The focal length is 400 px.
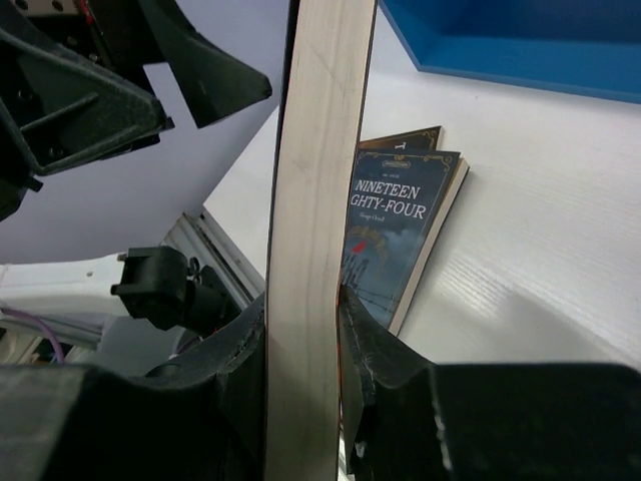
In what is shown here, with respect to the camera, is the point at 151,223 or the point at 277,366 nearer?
the point at 277,366

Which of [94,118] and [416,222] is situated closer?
[94,118]

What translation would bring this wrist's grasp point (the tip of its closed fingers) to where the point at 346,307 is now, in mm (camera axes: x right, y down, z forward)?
(12, -1, -34)

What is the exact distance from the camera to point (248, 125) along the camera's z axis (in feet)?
2.47

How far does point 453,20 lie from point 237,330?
0.54m

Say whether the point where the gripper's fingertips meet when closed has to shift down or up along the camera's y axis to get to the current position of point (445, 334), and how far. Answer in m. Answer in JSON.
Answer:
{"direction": "down", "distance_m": 0.061}

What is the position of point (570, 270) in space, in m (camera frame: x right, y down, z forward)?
(0.196, 0.021, 0.310)

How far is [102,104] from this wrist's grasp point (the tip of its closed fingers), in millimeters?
136

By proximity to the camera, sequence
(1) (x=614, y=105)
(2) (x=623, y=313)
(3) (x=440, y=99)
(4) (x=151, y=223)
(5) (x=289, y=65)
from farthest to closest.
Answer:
(4) (x=151, y=223) > (3) (x=440, y=99) > (1) (x=614, y=105) > (2) (x=623, y=313) > (5) (x=289, y=65)

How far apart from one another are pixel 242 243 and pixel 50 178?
332 millimetres

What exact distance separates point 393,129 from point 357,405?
481mm

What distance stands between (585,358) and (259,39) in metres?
0.67

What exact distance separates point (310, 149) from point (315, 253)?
27mm

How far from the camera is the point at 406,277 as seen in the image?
0.37 m

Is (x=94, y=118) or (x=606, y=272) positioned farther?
(x=606, y=272)

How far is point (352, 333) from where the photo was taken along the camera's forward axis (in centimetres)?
9.6

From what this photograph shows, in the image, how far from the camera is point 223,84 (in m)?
0.26

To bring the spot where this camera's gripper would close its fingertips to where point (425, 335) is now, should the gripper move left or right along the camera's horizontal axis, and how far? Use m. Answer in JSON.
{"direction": "right", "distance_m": 0.099}

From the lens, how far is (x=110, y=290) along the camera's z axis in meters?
0.44

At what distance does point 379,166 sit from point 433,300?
164mm

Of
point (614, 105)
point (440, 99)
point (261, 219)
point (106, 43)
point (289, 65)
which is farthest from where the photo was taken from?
point (261, 219)

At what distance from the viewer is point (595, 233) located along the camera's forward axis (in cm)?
31.1

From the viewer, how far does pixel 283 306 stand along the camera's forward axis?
0.347 ft

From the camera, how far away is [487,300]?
13.36 inches

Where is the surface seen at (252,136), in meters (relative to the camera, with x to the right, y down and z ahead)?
(-0.135, -0.206, 0.767)

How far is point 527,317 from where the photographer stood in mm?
313

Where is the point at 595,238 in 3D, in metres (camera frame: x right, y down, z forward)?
(0.216, -0.003, 0.309)
